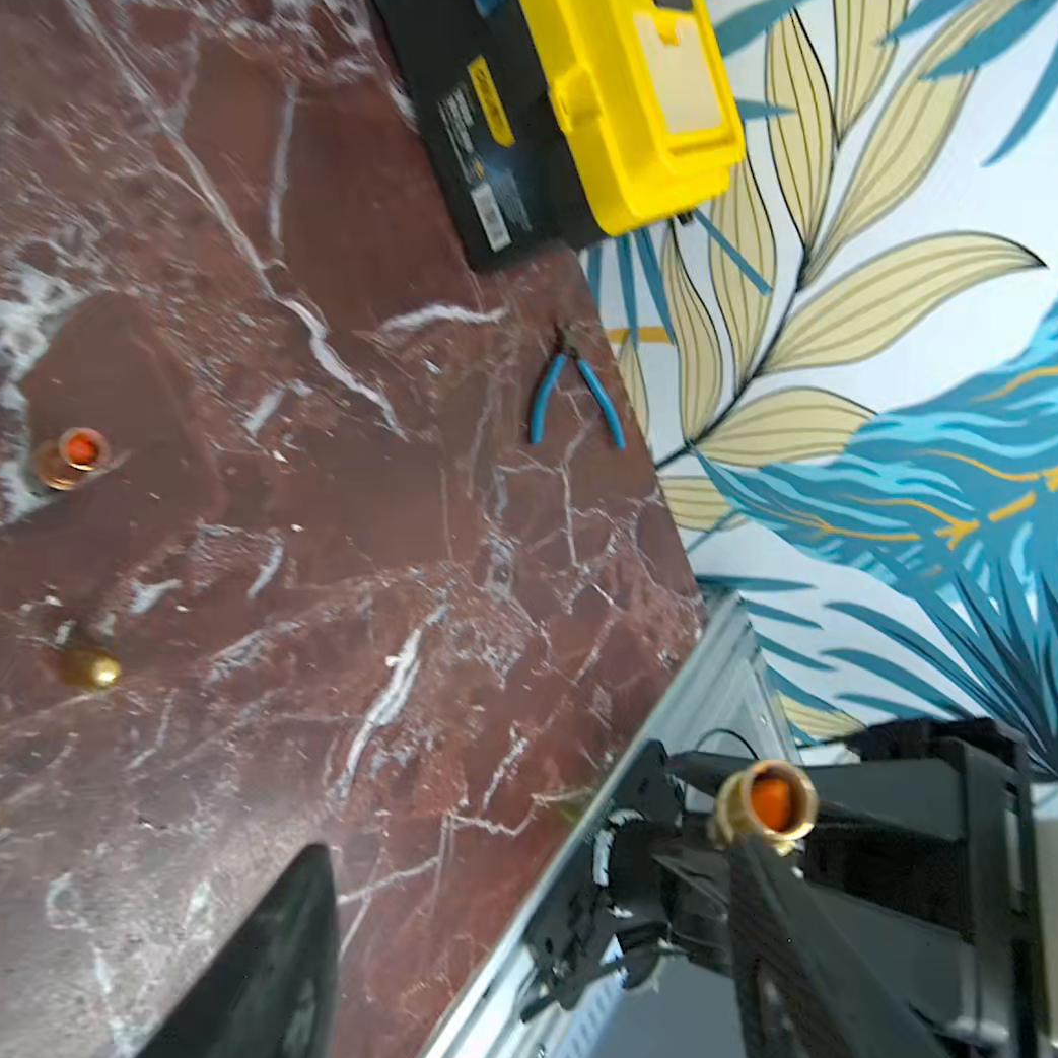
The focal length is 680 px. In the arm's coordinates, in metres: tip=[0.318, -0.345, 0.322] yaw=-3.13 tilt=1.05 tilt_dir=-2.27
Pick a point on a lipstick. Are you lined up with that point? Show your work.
Lipstick: pixel (768, 804)
Spot straight below the gripper: (0, 734)
Offset right in the picture ≈ 0.089 m
Offset up in the picture ≈ -0.005 m
Picture right, in the arm's axes = (cos(yaw), sin(yaw)) = (cos(-3.13), sin(-3.13)) = (-1.000, -0.012)
Picture up, in the arm's axes = (-sin(yaw), cos(yaw)) = (0.012, -1.000)
Move = offset right × picture right + offset up × picture up = 0.089 × (-1.000, -0.012) + (-0.005) × (0.012, -1.000) = (-0.089, 0.004) m
New position = tip + move = (0.318, -0.345) + (-0.089, 0.004) = (0.229, -0.341) m
Distance to move = √((-0.089)² + 0.004²) = 0.089 m
Lined up (within 0.02 m)? 0.089 ≥ 0.02, so no
